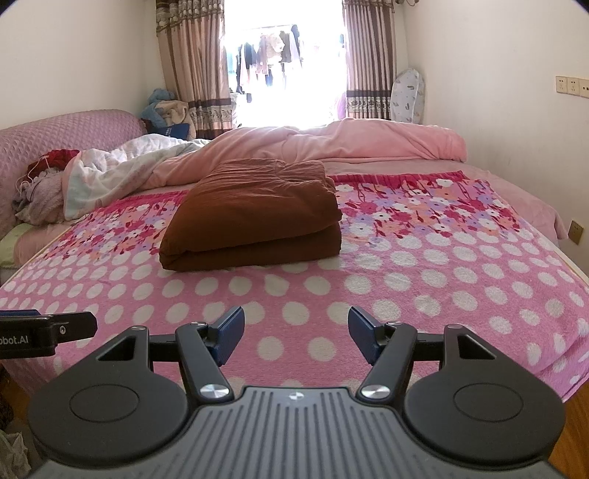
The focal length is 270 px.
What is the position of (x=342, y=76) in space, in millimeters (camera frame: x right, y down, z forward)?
(501, -1792, 2468)

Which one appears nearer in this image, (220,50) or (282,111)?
(220,50)

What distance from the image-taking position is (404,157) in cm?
102.1

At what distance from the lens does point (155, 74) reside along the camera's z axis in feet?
7.479

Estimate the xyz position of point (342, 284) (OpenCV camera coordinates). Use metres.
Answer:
(0.064, 0.050, 0.365)

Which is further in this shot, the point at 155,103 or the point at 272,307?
the point at 155,103

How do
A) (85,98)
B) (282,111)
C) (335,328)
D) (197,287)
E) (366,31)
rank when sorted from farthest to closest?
(282,111), (366,31), (85,98), (197,287), (335,328)

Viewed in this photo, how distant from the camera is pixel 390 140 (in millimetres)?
1022

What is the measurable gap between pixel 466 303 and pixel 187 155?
3.435 ft

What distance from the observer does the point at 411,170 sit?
881 millimetres

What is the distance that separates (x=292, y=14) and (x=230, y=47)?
0.844 m

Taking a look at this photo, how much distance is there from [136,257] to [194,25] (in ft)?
9.132

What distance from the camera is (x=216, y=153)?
1001 mm

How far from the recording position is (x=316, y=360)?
255 mm

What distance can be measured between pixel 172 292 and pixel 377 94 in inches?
107.38

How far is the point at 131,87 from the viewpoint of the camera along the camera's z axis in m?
2.010

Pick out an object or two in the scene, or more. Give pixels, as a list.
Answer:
- bright window [284, 66]

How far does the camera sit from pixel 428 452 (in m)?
0.036
